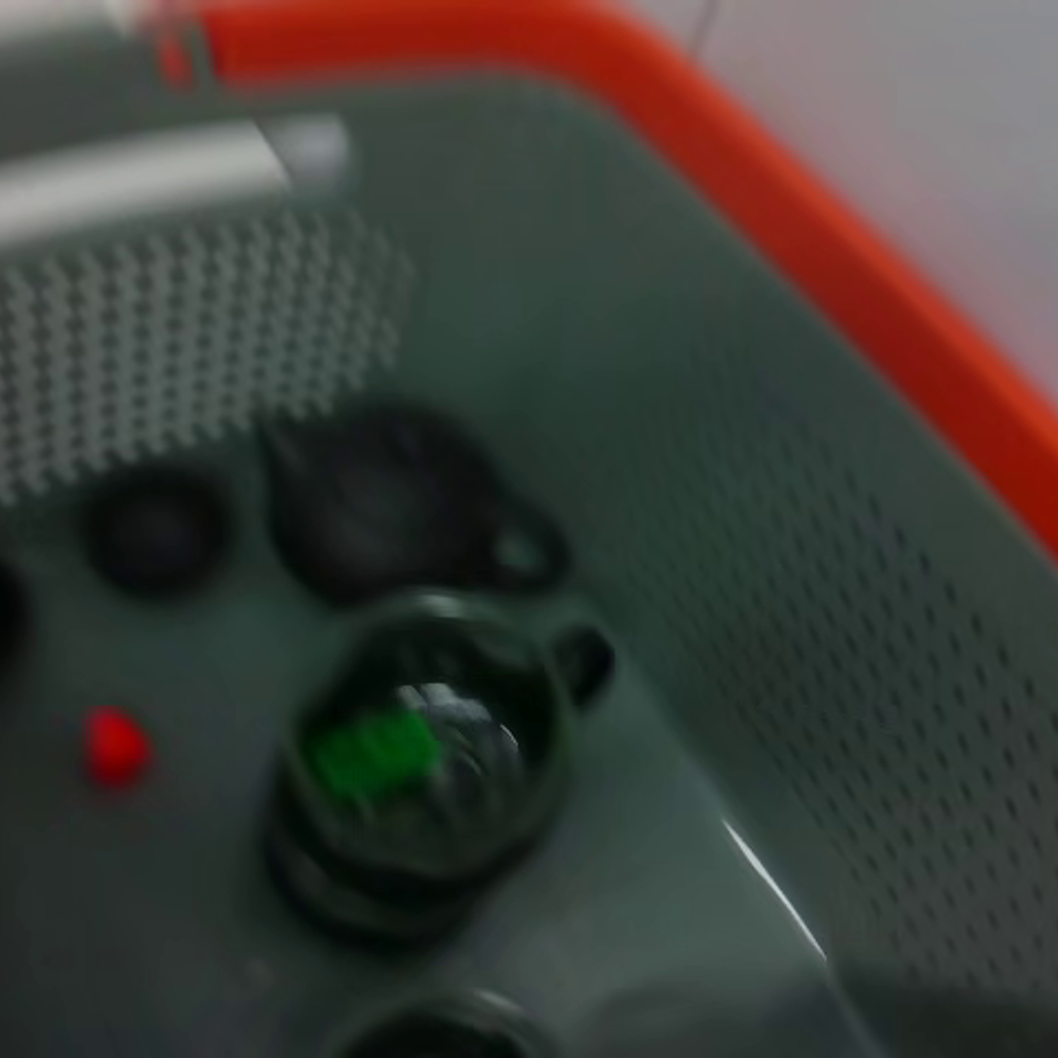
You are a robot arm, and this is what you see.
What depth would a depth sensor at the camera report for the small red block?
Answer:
It's roughly 39.8cm from the lens.
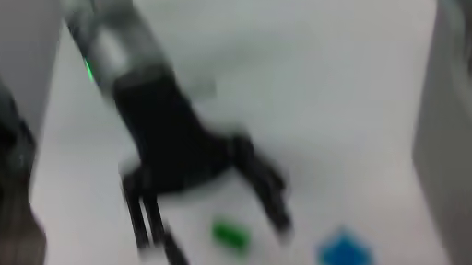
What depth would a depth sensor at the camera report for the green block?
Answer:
It's roughly 45.3cm from the lens.
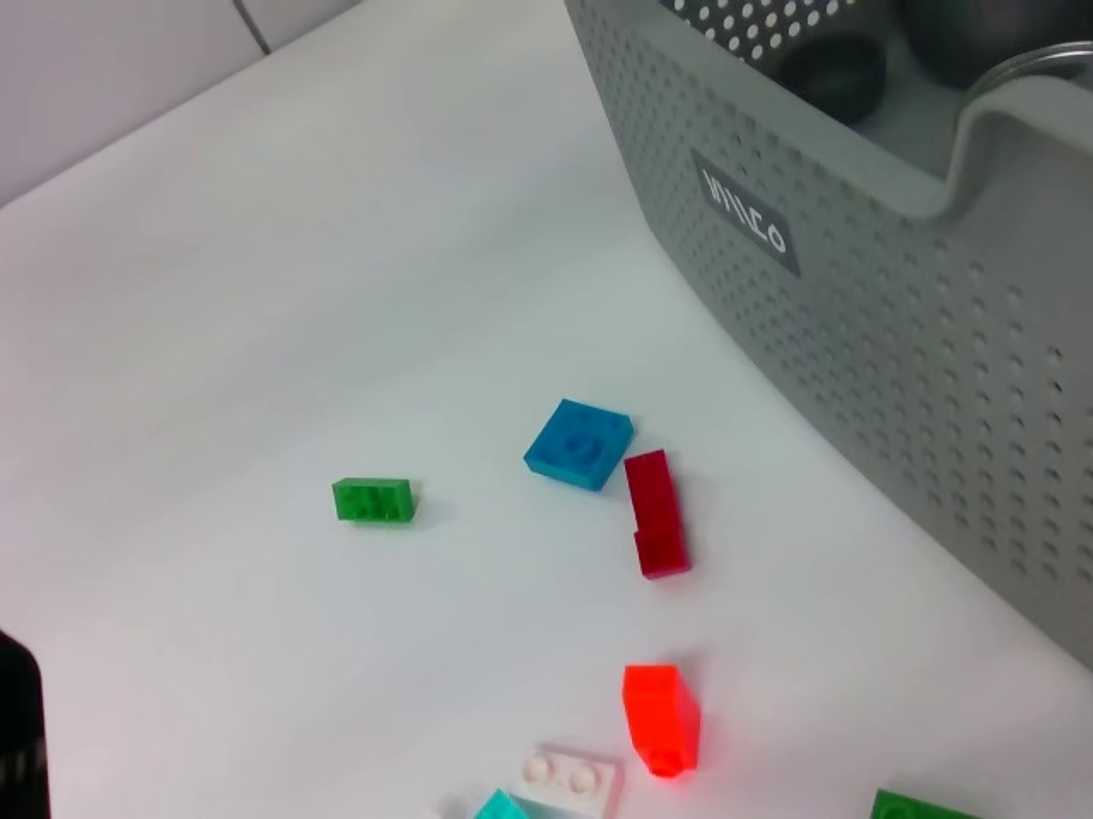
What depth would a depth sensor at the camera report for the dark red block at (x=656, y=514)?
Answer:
It's roughly 36.7cm from the lens.
